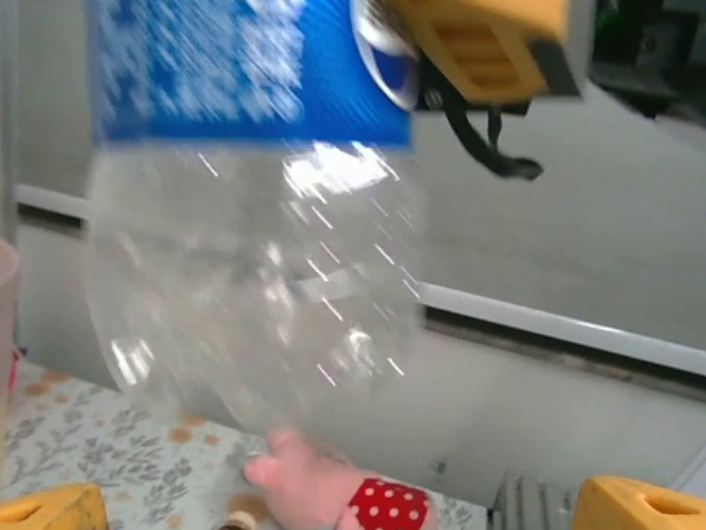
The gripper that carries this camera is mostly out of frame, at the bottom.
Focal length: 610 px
<question>wrist cam says up or down from the gripper axis for the label @ (238, 28)?</question>
<answer>It has to go up to point at the label @ (238, 28).</answer>
<question>wrist cam says up or down from the gripper axis for the blue-labelled bottle @ (257, 231)?</question>
<answer>It has to go up to point at the blue-labelled bottle @ (257, 231).</answer>
<question>How far forward along the approach axis does the label @ (238, 28) sit relative to the gripper's fingertips?</question>
<answer>About 2.0 cm.</answer>
<question>fingertips to the blue-labelled bottle @ (257, 231), forward component along the gripper's pointing direction only?</question>
<answer>Looks like 1.6 cm.</answer>
